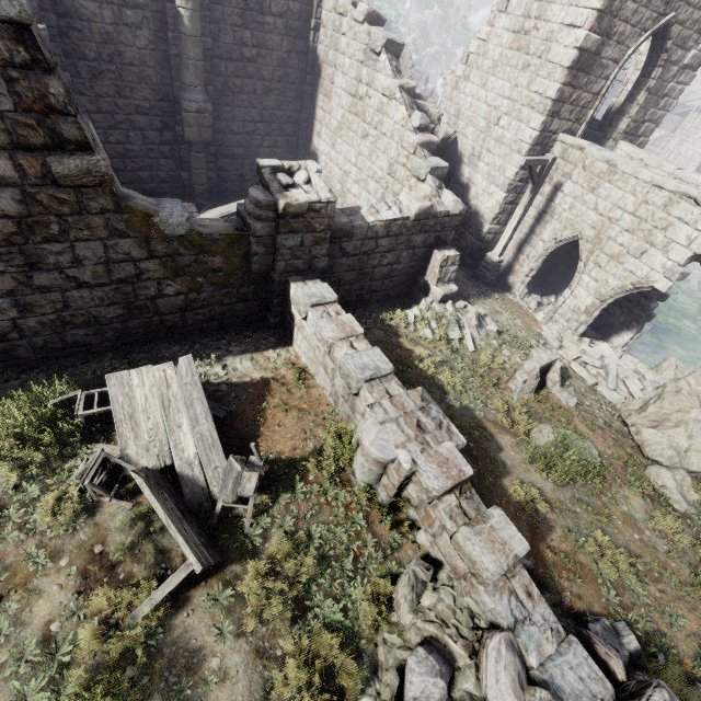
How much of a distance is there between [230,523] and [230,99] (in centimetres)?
1501

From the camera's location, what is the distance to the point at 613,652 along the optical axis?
461 cm

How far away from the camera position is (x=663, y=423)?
807cm

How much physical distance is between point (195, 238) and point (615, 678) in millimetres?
9526

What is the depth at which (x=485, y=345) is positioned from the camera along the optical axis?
1063cm

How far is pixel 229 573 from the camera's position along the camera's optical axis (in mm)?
5016

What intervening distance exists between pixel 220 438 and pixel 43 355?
4.11 metres

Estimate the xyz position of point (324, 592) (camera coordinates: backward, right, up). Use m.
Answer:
(-5.06, -0.37, -3.49)

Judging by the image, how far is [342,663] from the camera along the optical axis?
4.45 metres

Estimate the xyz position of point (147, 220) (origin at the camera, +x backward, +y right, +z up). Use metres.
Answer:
(-6.27, -3.64, 2.32)

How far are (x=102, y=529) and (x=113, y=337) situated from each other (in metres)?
4.09

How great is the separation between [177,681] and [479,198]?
16042 mm

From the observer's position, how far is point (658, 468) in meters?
7.69

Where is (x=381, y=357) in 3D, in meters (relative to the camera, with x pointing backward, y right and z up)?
(-6.81, 0.61, -0.14)

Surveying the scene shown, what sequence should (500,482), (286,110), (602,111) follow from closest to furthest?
(500,482) → (286,110) → (602,111)

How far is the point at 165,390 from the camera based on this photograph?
20.4ft

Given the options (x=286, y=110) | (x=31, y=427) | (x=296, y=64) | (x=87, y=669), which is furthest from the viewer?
(x=286, y=110)

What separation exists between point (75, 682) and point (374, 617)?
135 inches

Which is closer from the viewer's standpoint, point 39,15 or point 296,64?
point 39,15

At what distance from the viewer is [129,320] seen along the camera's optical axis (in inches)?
296

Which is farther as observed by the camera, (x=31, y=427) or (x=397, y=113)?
(x=397, y=113)

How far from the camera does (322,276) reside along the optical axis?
8.96m

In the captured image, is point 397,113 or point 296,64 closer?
point 397,113
